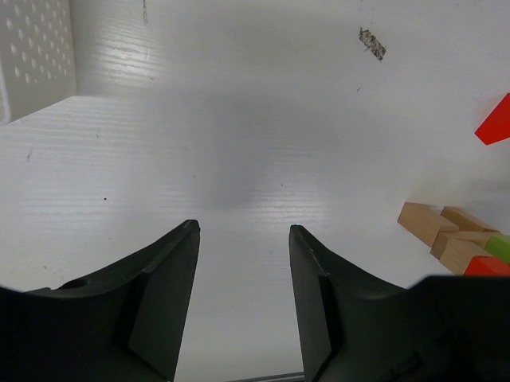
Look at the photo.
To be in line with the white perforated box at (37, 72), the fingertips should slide 10cm left.
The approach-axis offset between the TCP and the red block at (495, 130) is 16cm.
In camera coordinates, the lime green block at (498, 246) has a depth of 28cm.
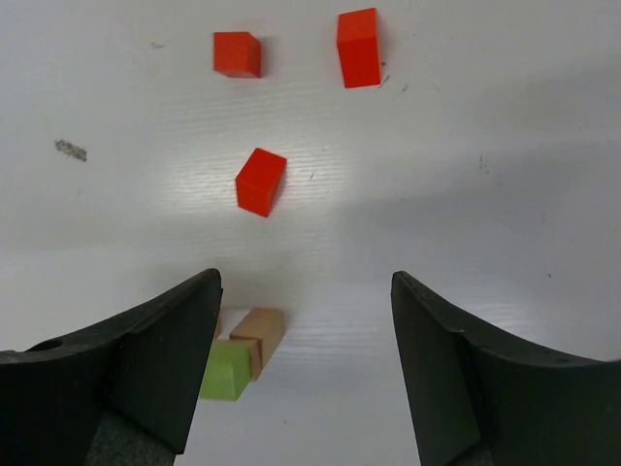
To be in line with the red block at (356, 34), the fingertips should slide 3cm right.
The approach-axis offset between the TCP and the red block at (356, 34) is 16cm.
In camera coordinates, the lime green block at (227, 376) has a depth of 22cm.
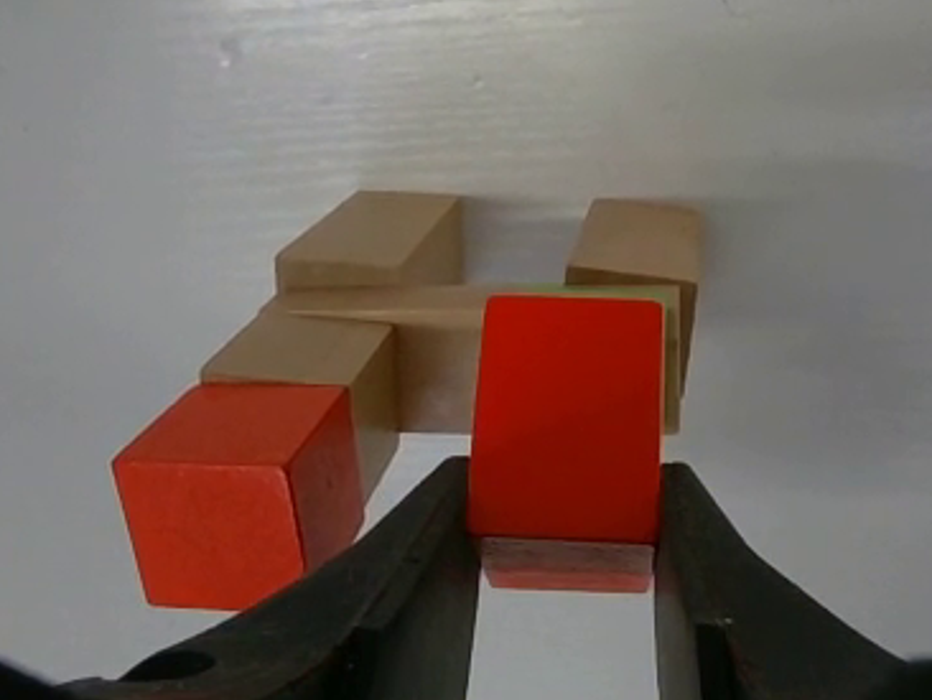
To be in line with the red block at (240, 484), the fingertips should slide 4cm left.
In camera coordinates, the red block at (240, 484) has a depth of 13cm.
